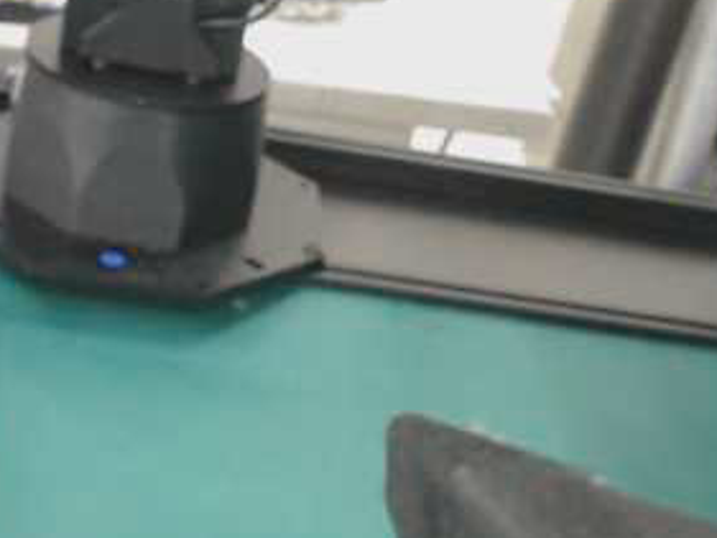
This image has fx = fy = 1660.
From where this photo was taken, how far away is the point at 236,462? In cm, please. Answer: Around 65.5 centimeters
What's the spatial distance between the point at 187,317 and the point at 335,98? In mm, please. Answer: Around 339 millimeters
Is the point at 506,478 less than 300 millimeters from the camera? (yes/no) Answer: Yes
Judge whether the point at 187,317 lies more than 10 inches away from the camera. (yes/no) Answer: Yes
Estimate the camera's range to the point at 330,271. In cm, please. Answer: Around 80.1 centimeters
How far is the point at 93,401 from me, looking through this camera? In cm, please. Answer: Around 67.1 centimeters
